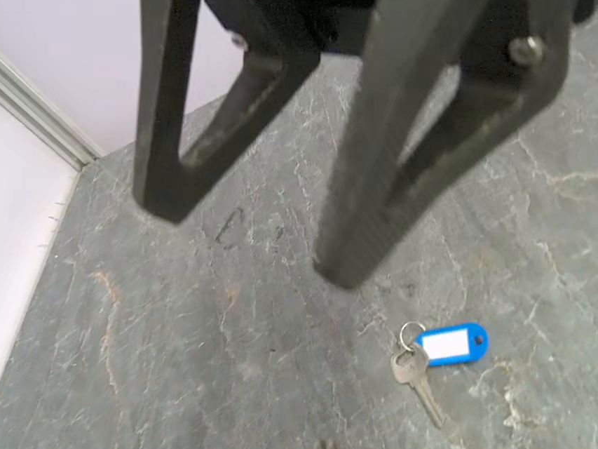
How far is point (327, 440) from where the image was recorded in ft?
0.957

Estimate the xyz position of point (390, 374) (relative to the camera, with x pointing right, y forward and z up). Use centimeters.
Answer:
(6.1, 29.7, -9.1)

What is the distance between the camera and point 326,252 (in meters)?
0.087

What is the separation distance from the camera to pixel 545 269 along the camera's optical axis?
286mm

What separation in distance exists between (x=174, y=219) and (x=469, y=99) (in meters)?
0.077

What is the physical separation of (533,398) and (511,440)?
2.5 centimetres

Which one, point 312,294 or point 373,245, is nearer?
point 373,245

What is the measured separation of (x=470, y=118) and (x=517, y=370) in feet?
0.657

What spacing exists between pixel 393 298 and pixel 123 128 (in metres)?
0.559

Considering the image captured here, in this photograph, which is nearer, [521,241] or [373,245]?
[373,245]

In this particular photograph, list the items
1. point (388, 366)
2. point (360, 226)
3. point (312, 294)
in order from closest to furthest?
1. point (360, 226)
2. point (388, 366)
3. point (312, 294)

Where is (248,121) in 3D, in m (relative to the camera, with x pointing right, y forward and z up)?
(-0.013, 0.134, 0.026)

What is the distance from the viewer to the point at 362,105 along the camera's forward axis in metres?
0.082

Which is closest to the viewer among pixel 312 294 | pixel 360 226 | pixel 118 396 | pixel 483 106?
pixel 360 226

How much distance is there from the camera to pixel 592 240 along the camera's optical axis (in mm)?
281

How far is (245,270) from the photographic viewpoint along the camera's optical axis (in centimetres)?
42.2

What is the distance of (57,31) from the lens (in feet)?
2.130

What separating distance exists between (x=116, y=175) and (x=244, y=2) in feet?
1.897

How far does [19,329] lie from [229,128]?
0.544 meters

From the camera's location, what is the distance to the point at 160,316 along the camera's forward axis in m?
0.447

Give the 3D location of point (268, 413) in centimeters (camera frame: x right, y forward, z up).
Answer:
(-2.1, 32.6, -12.6)

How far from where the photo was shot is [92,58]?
0.670 m
